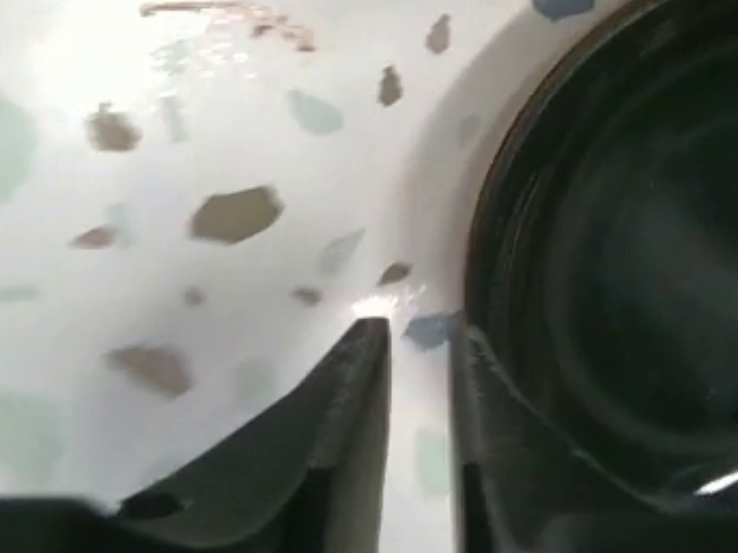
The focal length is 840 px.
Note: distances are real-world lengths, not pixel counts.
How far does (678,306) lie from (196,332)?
119mm

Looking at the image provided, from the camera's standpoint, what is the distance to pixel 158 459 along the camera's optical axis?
21.8 cm

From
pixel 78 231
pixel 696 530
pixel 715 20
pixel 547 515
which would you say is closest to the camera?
pixel 696 530

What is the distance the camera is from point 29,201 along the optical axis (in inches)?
7.74

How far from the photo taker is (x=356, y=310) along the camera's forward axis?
209mm

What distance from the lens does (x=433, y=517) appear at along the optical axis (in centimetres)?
22.8

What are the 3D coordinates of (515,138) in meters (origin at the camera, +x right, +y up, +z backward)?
(0.034, 0.032, -0.191)

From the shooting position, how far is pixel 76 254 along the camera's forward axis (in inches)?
7.91

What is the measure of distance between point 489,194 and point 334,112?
4.1cm

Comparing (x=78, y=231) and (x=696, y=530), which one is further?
(x=78, y=231)

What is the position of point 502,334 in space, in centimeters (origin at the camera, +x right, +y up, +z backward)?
(3.2, -1.4, -20.0)

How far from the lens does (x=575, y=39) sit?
0.627 feet

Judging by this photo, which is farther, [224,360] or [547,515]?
[224,360]

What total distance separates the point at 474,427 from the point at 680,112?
125 millimetres

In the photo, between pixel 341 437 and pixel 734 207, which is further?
pixel 734 207

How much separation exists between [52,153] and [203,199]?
1.33 inches

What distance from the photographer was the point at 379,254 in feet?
0.673

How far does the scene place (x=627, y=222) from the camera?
199 millimetres

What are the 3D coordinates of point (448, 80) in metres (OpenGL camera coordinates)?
(0.019, 0.046, -0.193)

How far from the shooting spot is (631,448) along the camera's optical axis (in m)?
0.213

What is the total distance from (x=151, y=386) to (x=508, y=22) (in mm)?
122

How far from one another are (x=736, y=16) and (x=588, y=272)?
6.9 centimetres

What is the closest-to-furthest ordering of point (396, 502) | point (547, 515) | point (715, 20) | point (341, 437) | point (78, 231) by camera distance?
point (547, 515)
point (341, 437)
point (715, 20)
point (78, 231)
point (396, 502)
